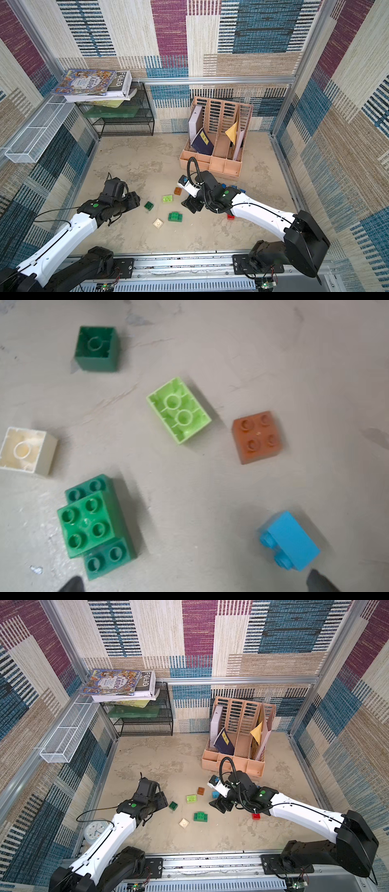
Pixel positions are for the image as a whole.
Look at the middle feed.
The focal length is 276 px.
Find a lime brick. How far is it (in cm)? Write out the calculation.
Location: (179, 409)
Edge pixels: (161, 386), (196, 433)
Size in the image = √((196 − 161)² + (433 − 386)²) = 59 px
True size ≈ 4.6 cm
Depth = focal length × true size / size in the image = 276 × 4.6 / 59 = 21.5 cm
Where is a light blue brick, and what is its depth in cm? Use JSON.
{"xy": [291, 541], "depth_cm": 18.2}
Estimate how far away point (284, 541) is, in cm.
18.2
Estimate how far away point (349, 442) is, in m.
0.235
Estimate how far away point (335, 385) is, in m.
0.252
